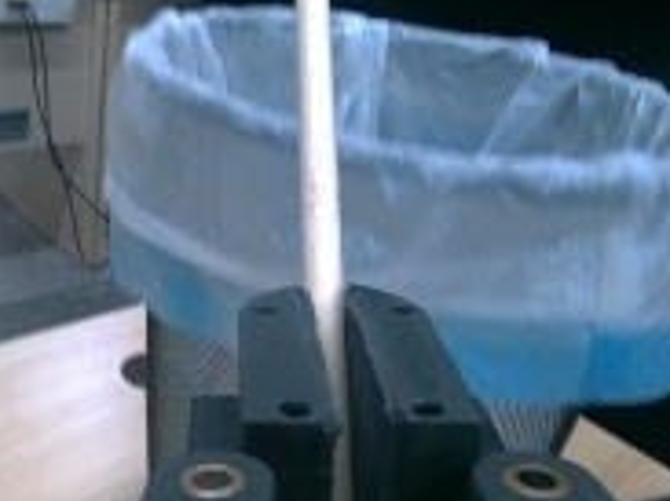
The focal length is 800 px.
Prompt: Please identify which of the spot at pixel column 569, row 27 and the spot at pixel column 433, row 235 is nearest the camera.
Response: The spot at pixel column 433, row 235.

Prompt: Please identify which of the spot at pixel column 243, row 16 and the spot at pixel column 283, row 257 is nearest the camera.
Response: The spot at pixel column 283, row 257.

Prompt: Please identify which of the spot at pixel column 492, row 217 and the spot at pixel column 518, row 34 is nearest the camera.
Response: The spot at pixel column 492, row 217.

